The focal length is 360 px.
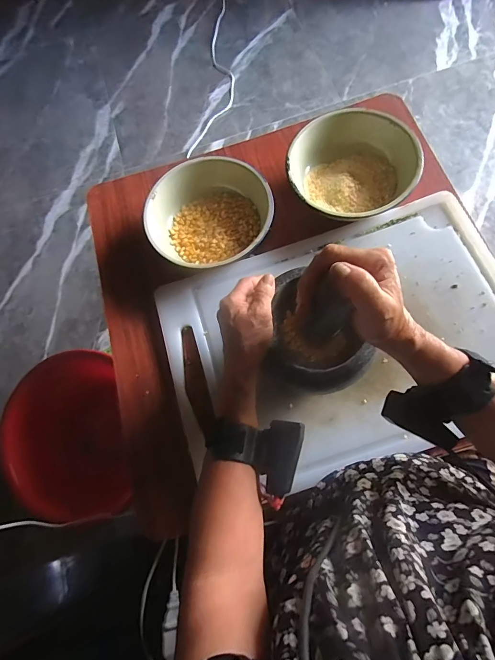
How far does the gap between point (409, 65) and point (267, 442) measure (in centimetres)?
153.6

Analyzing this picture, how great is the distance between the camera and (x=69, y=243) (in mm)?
1134

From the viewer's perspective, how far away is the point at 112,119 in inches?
51.86

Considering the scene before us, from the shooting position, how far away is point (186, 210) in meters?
0.601

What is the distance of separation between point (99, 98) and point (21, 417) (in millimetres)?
1210

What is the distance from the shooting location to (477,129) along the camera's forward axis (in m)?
1.235

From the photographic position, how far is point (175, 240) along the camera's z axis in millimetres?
586

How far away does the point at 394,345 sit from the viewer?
32.2 centimetres

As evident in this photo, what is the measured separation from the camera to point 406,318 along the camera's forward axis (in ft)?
1.030

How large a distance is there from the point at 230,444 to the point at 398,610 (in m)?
0.180

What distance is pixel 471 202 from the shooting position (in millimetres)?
1139

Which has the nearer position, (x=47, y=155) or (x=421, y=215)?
(x=421, y=215)

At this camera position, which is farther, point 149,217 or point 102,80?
point 102,80

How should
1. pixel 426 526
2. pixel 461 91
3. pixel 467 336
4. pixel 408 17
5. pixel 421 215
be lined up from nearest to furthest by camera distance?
pixel 426 526 < pixel 467 336 < pixel 421 215 < pixel 461 91 < pixel 408 17

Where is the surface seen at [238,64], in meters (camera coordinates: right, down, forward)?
(-0.033, -0.986, 1.354)

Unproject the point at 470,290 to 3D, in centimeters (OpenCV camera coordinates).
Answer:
(31.5, -5.5, 51.3)

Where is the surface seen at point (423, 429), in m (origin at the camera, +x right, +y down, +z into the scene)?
(0.167, 0.094, 0.344)

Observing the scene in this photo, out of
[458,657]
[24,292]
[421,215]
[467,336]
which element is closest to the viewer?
[458,657]

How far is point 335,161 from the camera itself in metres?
0.606

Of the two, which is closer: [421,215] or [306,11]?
[421,215]

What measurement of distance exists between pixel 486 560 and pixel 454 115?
4.678 feet

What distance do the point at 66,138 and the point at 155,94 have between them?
1.172 feet

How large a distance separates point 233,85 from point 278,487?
141.9 cm
